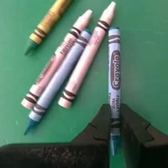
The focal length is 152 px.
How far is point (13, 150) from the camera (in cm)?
3.5
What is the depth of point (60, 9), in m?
0.124
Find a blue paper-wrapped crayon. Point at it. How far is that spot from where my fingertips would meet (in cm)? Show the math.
Where the fingertips would meet: at (115, 111), depth ~ 11.0 cm
Blue paper-wrapped crayon: at (114, 70), depth ~ 10.5 cm
Forward = object depth - fingertip depth = 10.5 - 11.0 = -0.5 cm
Right of the fingertips ~ -0.1 cm
Down from the fingertips ~ -3.0 cm
Distance = sqrt(forward**2 + right**2 + down**2) = sqrt((-0.5)**2 + (-0.1)**2 + (-3.0)**2) = 3.0 cm
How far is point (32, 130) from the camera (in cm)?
11.4
